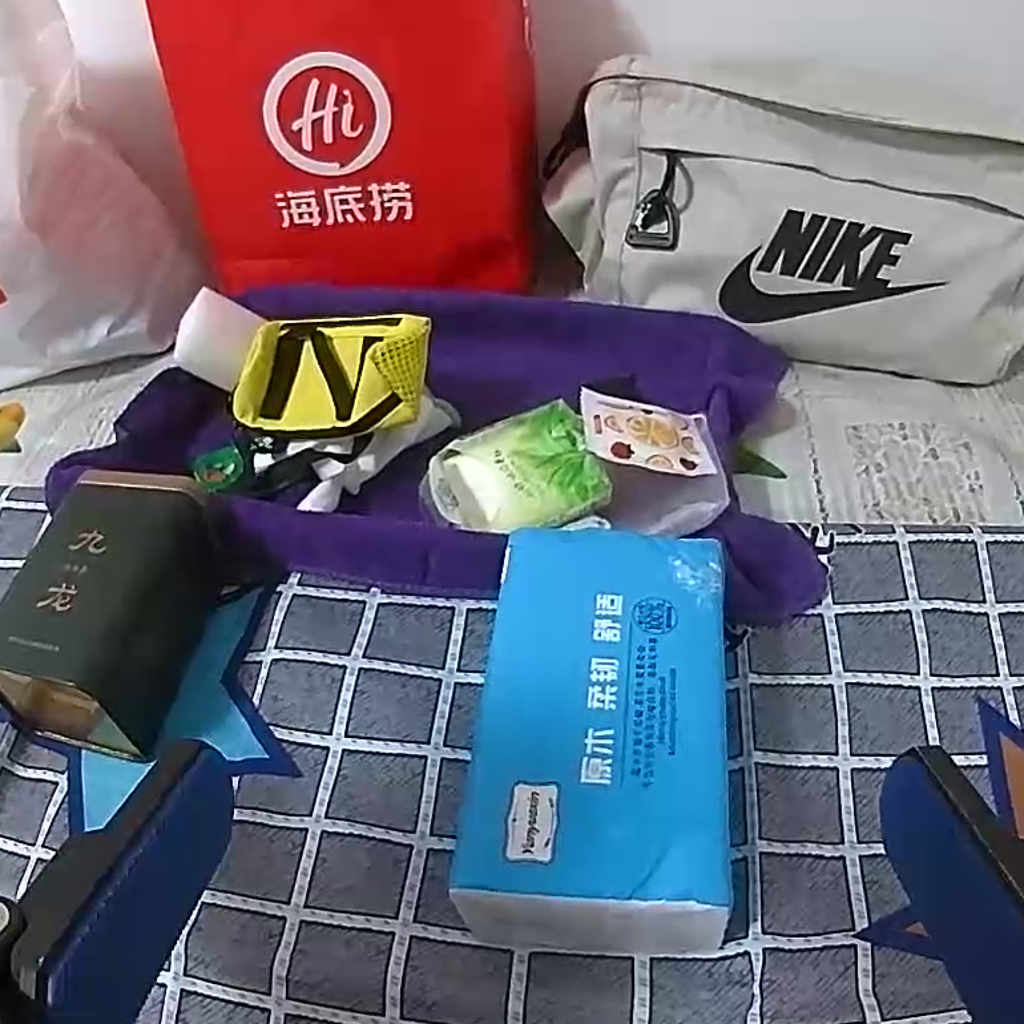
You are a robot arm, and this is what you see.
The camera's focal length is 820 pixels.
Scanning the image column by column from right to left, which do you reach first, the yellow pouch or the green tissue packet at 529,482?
The green tissue packet.
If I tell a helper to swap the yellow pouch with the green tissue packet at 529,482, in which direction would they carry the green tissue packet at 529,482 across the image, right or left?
Left.
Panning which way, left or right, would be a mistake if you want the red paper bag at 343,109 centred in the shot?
Right.
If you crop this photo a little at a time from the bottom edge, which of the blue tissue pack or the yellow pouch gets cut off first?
The blue tissue pack.
